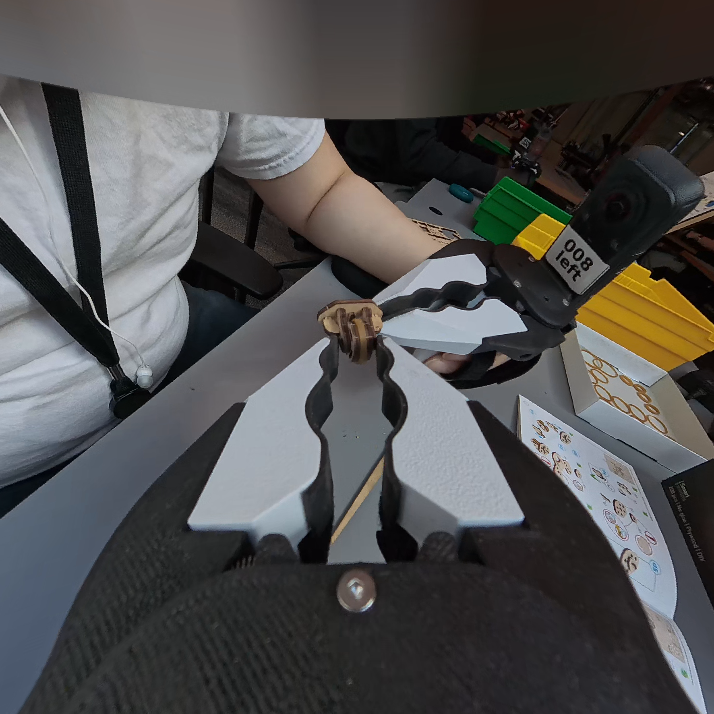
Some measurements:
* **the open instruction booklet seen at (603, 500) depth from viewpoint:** 0.28m
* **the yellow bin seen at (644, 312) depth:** 0.47m
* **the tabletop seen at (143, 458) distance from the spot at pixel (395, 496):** 0.18m
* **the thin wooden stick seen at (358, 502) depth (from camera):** 0.21m
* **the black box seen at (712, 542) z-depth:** 0.28m
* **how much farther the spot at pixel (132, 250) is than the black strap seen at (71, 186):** 0.07m
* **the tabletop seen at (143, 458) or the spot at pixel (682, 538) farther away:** the spot at pixel (682, 538)
